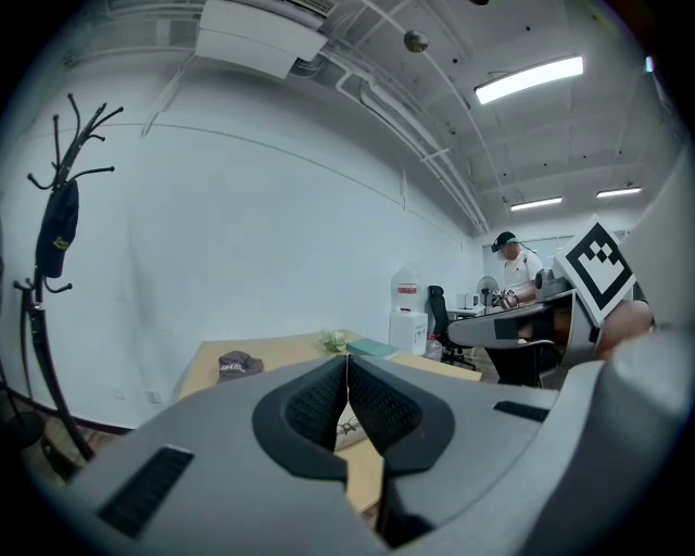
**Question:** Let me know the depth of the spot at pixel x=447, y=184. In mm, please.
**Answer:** 2394mm

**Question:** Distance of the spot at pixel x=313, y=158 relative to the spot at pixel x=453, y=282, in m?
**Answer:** 3.357m

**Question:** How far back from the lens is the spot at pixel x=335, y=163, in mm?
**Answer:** 1499mm

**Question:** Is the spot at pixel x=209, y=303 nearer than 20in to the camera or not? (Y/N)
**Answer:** N

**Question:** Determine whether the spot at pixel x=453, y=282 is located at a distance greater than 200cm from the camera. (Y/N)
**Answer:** Y

